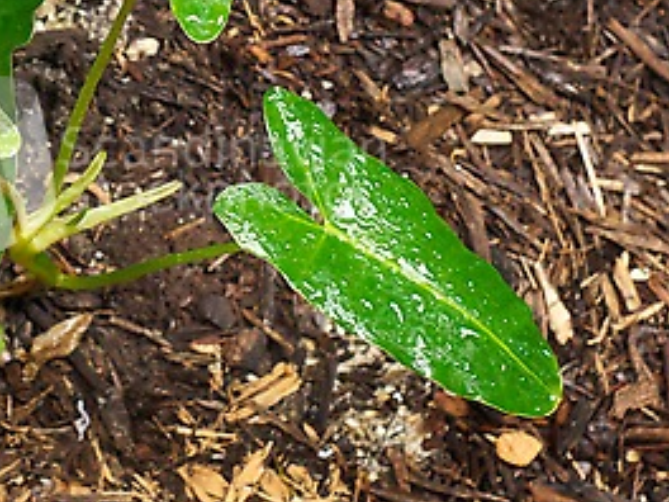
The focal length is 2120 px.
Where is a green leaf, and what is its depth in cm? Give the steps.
Position in the image: (388, 264)
Edges: (264, 112), (553, 406)
Size in pixels = √((553 - 264)² + (406 - 112)²) = 412 px
Physical size ≈ 17.5 cm
Distance = focal length · physical size / size in pixels = 2120 · 17.5 / 412 = 90.0 cm
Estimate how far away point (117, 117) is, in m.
1.09
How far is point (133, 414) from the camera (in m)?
1.04
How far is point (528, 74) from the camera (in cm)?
111.4
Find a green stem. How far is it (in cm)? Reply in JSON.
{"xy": [97, 74], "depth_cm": 96.7}
